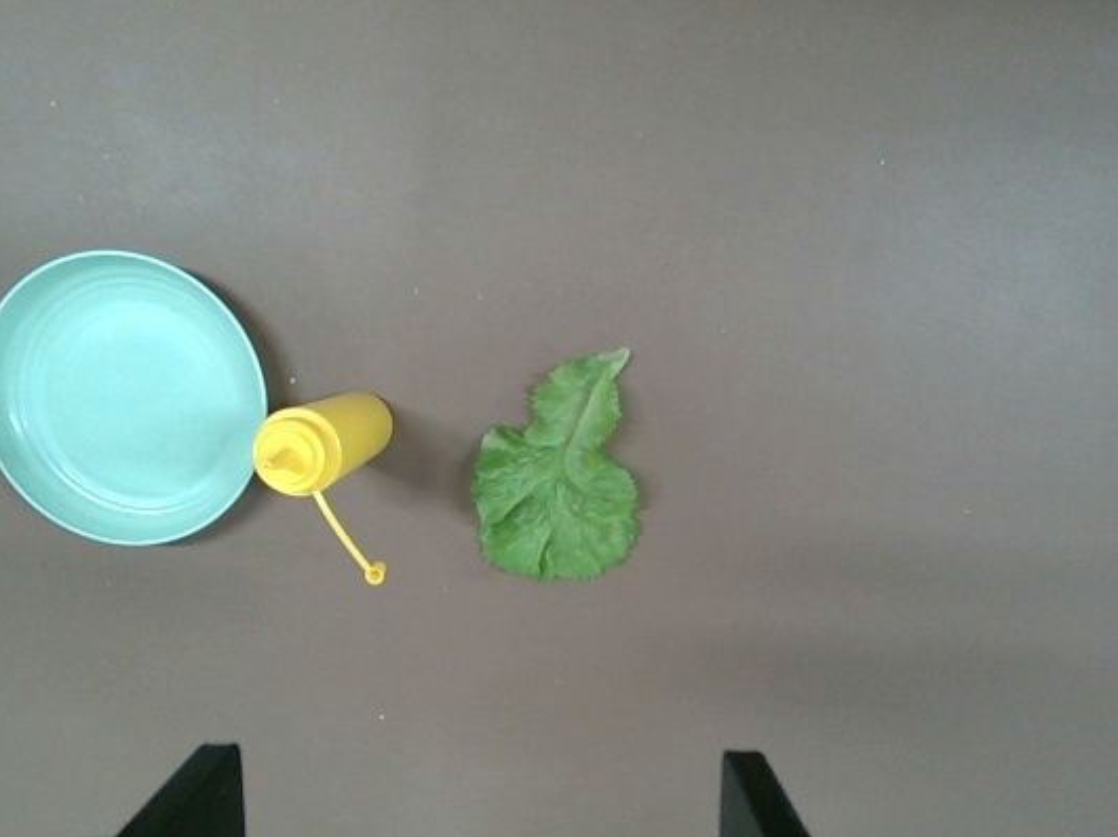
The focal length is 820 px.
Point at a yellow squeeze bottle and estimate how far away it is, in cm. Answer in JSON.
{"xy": [311, 445], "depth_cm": 41.9}
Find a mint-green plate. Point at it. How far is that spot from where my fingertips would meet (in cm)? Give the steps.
Where the fingertips would meet: pixel (489, 768), depth: about 16.4 cm
Mint-green plate: pixel (119, 374), depth: about 56.0 cm
Forward = object depth - fingertip depth = 56.0 - 16.4 = 39.6 cm
Right of the fingertips: about -28.2 cm
Down from the fingertips: about -12.7 cm
Total distance = sqrt(forward^2 + right^2 + down^2) = sqrt(39.6^2 + (-28.2)^2 + (-12.7)^2) = 50.2 cm
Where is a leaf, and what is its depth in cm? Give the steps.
Pixel: (553, 500)
Edge pixels: (548, 376), (560, 576)
Apparent span = sqrt((560 - 548)^2 + (576 - 376)^2) = 200 px
Real span: about 14.1 cm
Depth = focal length * real span / apparent span = 820 * 14.1 / 200 = 57.8 cm
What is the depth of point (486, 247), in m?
0.543
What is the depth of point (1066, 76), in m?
0.512
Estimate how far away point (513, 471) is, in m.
0.561
